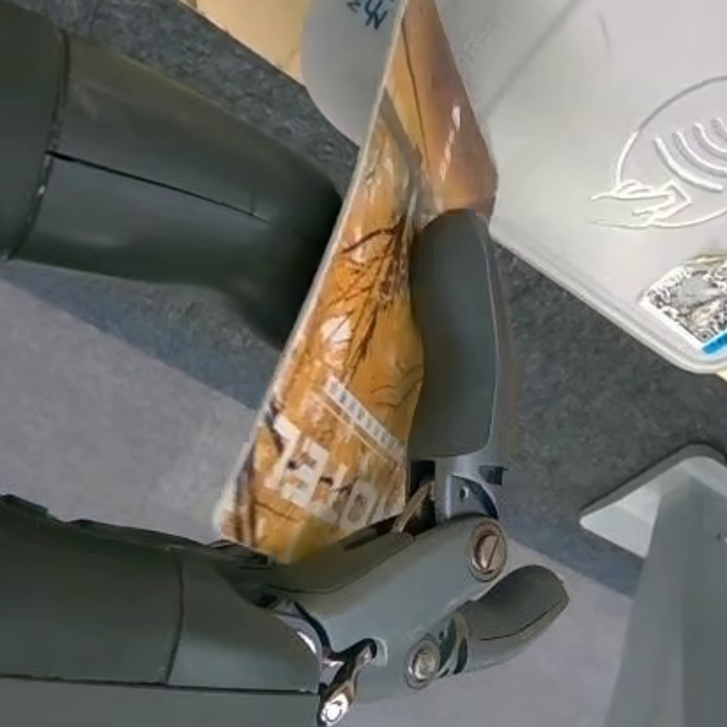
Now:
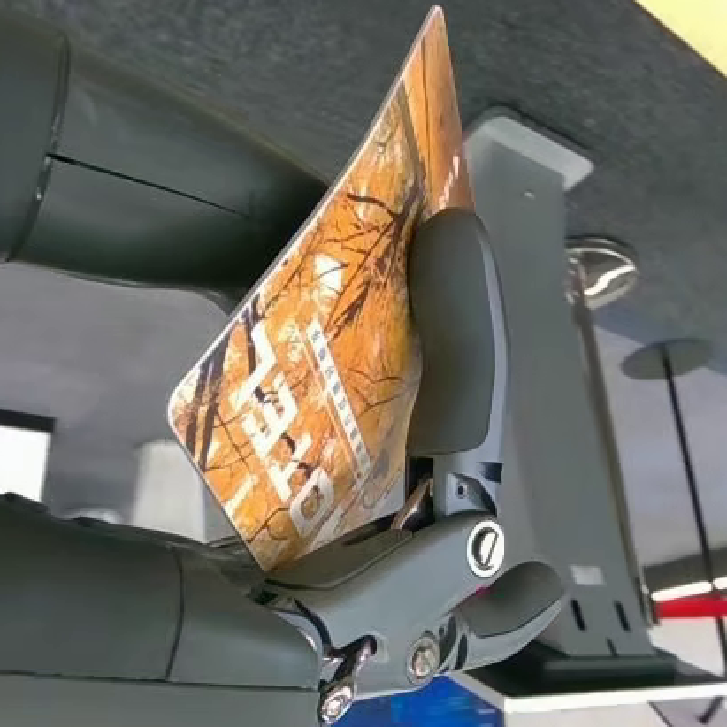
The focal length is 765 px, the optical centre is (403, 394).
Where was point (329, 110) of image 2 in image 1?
[519, 427]
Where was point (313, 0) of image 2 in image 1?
[520, 332]
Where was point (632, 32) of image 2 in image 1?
out of view
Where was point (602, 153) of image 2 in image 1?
out of view
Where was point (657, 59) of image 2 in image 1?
out of view
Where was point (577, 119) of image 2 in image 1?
out of view
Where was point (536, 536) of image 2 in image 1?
out of view
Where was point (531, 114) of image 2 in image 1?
out of view
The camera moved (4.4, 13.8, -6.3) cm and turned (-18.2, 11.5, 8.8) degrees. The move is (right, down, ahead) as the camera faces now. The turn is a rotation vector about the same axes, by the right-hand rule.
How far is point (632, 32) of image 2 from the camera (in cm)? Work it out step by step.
Same point in image 1: out of view, so can't triangulate
Depth ≈ 131.5 cm
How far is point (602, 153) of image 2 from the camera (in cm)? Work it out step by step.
Same point in image 1: out of view, so can't triangulate
Depth ≈ 159.1 cm
